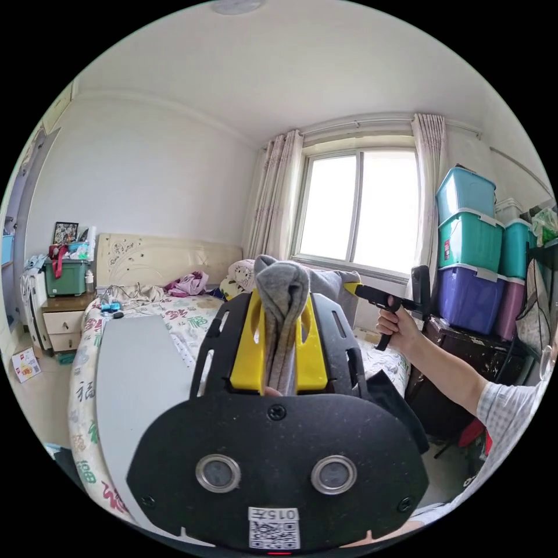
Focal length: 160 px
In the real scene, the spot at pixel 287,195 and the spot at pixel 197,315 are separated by 1.85 metres, point to point.
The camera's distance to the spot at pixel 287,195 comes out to 2.05 metres.
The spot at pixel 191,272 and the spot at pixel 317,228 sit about 1.88 metres from each other.
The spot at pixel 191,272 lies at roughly 2.08 metres from the camera.
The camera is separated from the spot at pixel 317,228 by 2.20 metres.
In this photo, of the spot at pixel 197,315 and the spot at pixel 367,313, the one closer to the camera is the spot at pixel 197,315.
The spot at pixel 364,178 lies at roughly 1.69 metres from the camera.
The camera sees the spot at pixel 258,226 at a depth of 2.35 metres.
